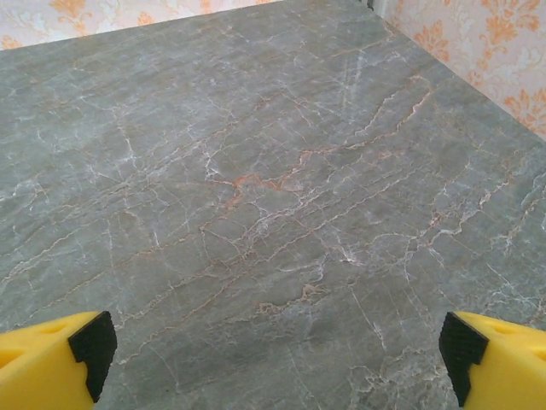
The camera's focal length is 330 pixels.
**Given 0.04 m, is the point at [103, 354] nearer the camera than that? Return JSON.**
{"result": false}

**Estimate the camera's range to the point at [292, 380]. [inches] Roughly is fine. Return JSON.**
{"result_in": 6}

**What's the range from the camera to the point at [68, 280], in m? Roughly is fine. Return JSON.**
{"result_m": 0.17}

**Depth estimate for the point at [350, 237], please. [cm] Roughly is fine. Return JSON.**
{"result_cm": 18}

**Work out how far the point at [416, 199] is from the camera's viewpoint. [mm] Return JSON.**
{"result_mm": 199}

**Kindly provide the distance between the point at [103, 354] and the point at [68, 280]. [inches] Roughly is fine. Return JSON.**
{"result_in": 4}

